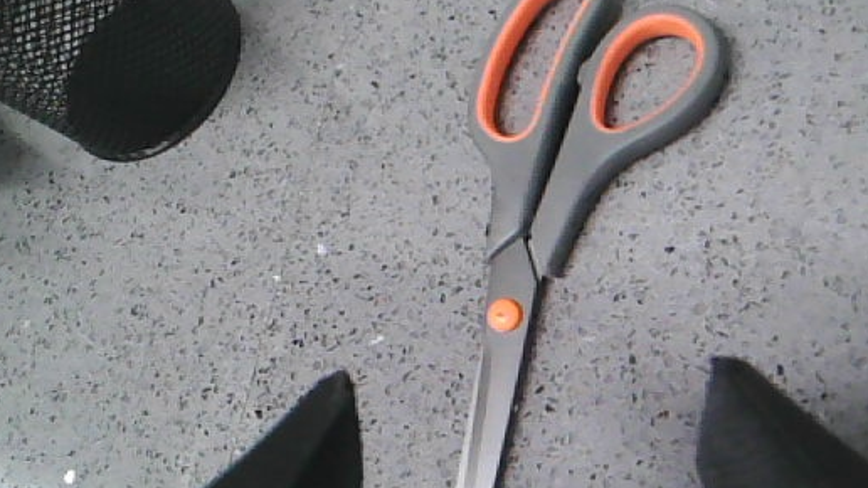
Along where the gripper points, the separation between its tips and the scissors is 0.15 m.
